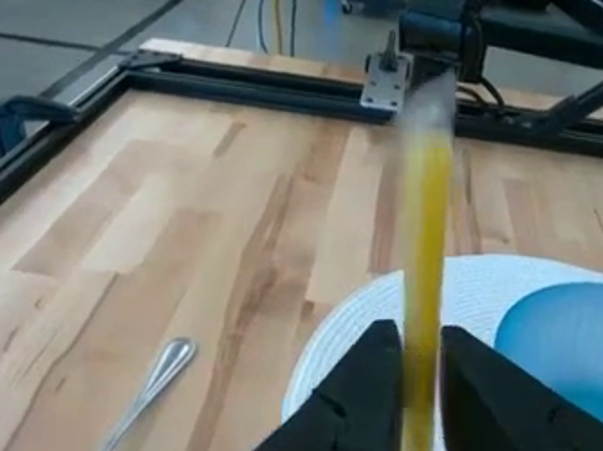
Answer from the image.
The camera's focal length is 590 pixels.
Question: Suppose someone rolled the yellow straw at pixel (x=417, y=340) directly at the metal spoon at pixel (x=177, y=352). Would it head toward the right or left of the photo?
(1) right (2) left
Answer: (2) left

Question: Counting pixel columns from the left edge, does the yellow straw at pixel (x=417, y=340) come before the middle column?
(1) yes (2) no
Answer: (2) no

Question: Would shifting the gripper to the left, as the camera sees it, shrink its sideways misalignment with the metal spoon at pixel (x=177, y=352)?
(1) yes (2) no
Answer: (1) yes

